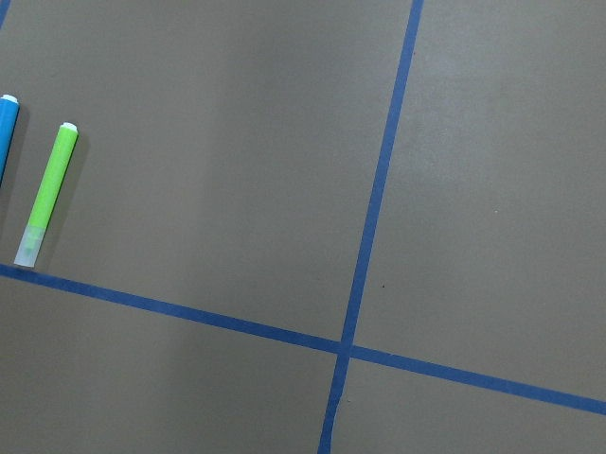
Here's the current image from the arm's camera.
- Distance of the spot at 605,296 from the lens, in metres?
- 0.356 metres
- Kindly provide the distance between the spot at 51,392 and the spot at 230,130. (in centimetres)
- 27.3 centimetres
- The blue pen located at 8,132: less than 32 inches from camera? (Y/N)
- Y
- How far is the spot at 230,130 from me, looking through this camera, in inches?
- 15.7 inches
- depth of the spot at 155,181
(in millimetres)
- 394 millimetres
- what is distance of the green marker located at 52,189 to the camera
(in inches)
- 15.3 inches
